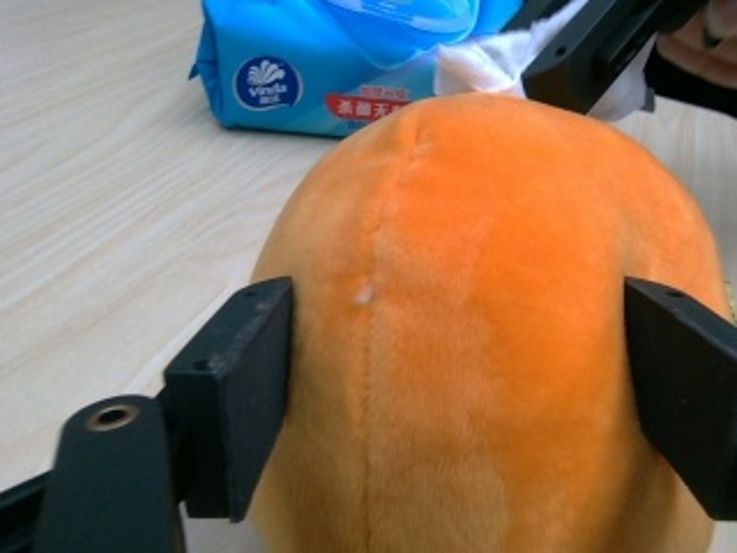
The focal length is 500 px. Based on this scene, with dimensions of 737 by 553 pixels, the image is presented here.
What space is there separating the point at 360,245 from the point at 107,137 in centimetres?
25.3

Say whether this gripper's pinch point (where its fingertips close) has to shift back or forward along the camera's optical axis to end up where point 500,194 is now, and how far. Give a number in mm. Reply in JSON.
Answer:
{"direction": "back", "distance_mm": 29}

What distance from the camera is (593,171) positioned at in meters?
0.09

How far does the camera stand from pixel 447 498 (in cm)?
7.2

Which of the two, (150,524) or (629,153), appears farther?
(629,153)

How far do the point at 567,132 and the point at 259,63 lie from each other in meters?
0.21

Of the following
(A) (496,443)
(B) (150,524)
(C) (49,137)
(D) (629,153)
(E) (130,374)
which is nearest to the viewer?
(B) (150,524)

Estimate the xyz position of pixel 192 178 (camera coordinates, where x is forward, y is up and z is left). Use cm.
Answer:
(26.0, 4.9, 8.8)

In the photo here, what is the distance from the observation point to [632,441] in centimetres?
7.8

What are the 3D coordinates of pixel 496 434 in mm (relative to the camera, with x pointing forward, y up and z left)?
(72, -23, -19)

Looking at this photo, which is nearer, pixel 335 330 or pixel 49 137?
pixel 335 330

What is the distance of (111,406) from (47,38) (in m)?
0.41

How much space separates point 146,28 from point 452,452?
17.00 inches

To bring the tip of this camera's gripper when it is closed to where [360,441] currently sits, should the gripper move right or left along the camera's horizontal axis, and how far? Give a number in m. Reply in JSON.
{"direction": "left", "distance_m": 0.020}

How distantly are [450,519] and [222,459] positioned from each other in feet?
0.11

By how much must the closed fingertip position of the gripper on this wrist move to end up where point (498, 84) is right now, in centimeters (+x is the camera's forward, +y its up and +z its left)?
(1.2, 5.6, -1.4)

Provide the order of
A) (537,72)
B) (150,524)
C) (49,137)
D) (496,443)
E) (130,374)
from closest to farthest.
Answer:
(150,524), (496,443), (537,72), (130,374), (49,137)

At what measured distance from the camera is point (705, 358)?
0.219ft

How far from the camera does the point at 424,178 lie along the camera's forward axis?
87 mm

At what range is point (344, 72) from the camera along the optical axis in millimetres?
263

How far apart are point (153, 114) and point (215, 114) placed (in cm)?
4.4

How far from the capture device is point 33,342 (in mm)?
183

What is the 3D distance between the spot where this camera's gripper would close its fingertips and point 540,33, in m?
0.08

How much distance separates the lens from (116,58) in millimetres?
356

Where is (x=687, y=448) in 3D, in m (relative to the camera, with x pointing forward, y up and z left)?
(0.070, -0.026, -0.047)

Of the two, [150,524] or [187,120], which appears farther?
[187,120]

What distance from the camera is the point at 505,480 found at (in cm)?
7.1
